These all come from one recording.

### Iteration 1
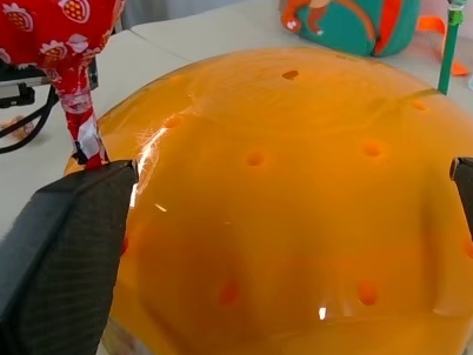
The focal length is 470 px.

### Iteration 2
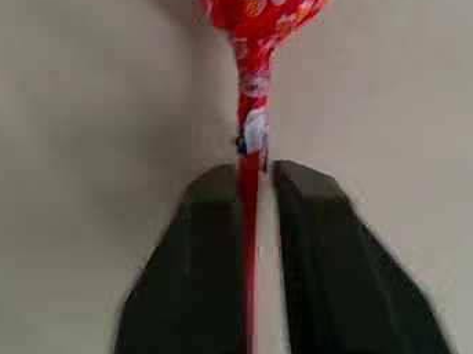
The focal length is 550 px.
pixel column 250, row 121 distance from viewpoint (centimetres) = 9
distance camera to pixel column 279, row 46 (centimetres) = 10
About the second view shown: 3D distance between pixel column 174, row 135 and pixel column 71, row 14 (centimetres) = 3
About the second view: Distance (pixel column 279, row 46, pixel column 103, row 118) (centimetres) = 4
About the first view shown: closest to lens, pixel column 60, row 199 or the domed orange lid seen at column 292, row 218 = pixel column 60, row 199
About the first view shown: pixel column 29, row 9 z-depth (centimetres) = 10
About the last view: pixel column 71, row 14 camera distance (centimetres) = 10
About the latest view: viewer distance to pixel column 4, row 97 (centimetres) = 10
